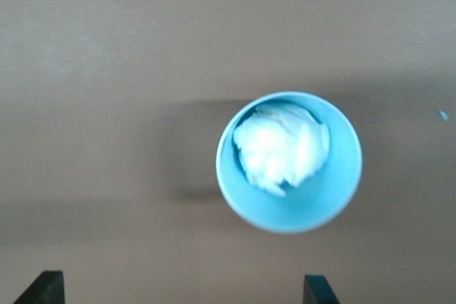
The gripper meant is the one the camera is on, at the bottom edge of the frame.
### Find: distance between gripper tips and the bowl at pixel (312, 203). (Unit: centimetres) Number only.
11.1

